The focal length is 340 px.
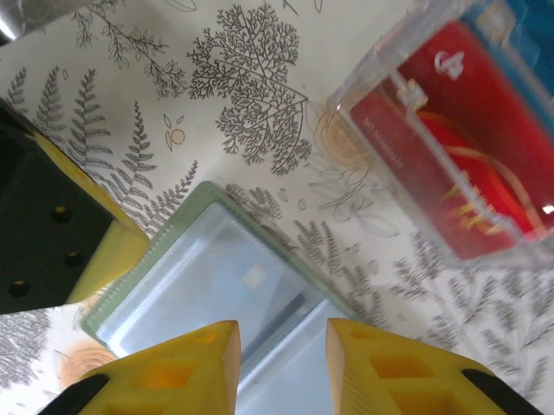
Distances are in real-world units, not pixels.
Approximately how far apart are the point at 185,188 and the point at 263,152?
4.4 cm

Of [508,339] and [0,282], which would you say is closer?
[0,282]

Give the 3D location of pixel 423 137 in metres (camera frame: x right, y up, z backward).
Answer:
(0.059, 0.029, -0.138)

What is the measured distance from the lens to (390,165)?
0.153 metres

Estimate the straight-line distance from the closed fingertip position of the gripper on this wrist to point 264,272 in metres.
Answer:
0.071

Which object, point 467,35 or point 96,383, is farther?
point 467,35

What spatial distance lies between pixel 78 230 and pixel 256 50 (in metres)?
0.116

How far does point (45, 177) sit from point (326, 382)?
0.492 feet

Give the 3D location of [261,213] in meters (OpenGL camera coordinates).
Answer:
(-0.009, -0.003, -0.172)

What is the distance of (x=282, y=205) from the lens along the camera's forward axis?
0.560ft

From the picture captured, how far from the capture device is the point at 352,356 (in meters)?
0.069

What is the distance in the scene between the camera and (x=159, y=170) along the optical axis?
0.571ft

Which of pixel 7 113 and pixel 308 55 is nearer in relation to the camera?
pixel 7 113

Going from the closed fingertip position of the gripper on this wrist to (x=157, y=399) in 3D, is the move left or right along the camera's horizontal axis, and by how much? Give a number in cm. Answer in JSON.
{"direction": "left", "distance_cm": 2.2}

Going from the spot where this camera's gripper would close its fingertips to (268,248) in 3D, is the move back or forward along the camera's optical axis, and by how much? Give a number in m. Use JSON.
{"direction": "forward", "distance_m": 0.071}

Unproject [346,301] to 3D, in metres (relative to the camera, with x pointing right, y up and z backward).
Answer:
(0.034, -0.048, -0.171)

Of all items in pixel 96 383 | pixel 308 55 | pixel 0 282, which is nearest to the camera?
pixel 96 383

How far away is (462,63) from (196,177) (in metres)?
0.126

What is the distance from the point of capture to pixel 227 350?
74mm

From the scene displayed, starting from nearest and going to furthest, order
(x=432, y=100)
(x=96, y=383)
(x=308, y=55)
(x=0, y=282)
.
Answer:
(x=96, y=383) → (x=0, y=282) → (x=432, y=100) → (x=308, y=55)

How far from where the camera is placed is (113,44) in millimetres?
171

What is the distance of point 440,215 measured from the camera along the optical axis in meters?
0.150

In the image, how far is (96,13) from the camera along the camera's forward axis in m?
0.171

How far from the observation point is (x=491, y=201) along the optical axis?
0.442ft

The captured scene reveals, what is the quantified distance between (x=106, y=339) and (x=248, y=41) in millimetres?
168

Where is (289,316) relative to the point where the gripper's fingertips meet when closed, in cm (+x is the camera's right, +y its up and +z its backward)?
(0.4, -1.8, -7.2)

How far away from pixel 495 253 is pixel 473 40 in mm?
86
